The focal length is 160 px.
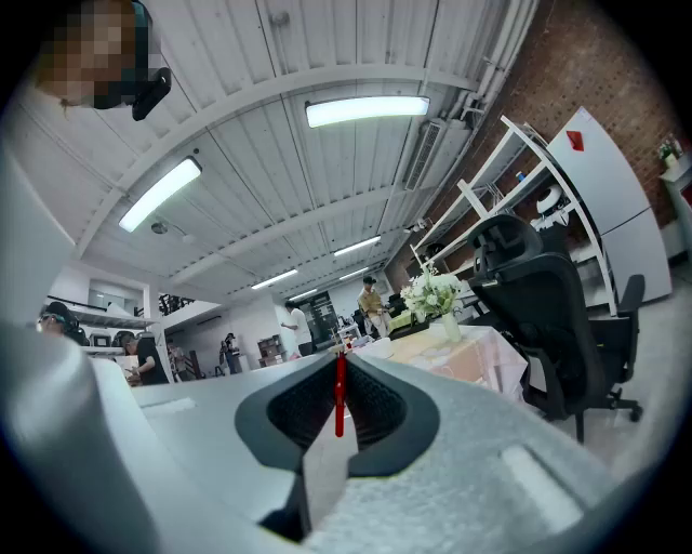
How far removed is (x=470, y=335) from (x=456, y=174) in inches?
116.17

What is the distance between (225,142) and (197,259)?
2289mm

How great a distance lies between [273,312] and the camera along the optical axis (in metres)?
4.975

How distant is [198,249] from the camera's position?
2.246 m

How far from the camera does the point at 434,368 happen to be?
46.5 centimetres

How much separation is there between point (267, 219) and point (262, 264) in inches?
63.15

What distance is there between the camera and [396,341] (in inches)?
39.21

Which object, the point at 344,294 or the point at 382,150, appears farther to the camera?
the point at 344,294

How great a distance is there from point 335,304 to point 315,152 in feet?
14.237

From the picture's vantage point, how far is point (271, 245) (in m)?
3.136

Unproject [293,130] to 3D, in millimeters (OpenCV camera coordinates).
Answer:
(-521, -1479, 1328)

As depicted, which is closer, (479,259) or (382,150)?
(479,259)

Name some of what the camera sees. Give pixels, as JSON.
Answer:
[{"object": "thin red star stick", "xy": [340, 403]}]

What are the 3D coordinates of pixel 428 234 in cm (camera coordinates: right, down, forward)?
(158.1, -73.0, 280.3)

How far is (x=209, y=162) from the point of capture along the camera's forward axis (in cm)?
122.2

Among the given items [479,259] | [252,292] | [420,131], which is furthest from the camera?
[252,292]

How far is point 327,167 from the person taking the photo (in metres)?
1.956

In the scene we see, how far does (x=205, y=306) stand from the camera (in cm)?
422.7
